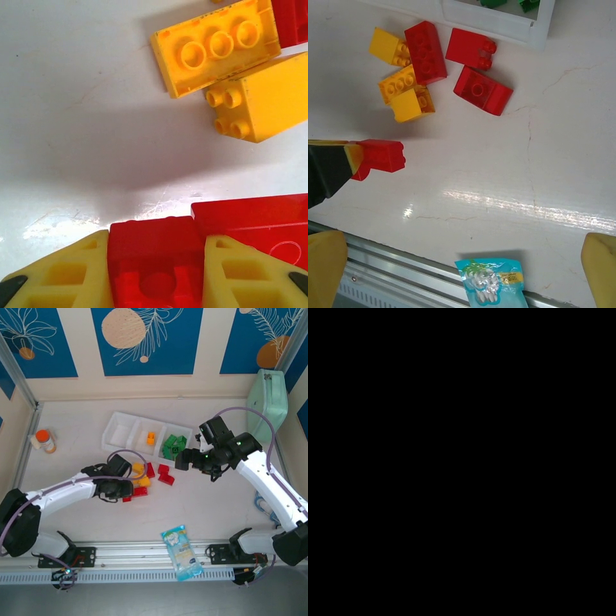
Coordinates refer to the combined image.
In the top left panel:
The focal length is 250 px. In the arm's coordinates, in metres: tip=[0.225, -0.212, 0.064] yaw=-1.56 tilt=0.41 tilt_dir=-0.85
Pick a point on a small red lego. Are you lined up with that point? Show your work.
Small red lego: pixel (156, 253)
Spot straight below the gripper: (157, 247)
Offset right in the image ≈ -0.006 m
Offset up in the image ≈ 0.009 m (measured parallel to the ground, though from here the point appears below the landing spot)
Image right, in the arm's axes = (cos(yaw), sin(yaw)) = (cos(-1.56), sin(-1.56)) = (0.011, -1.000)
Image up, in the arm's axes = (-sin(yaw), cos(yaw)) = (1.000, 0.011)
Move = offset right × image right + offset up × image up = -0.006 × (0.011, -1.000) + 0.009 × (1.000, 0.011) = (0.009, 0.006) m
New position = tip + move = (0.225, -0.212) + (0.009, 0.006) = (0.234, -0.206) m
Length of the move = √(0.009² + 0.006²) = 0.011 m
Lined up (within 0.02 m)? 0.011 < 0.02, so yes
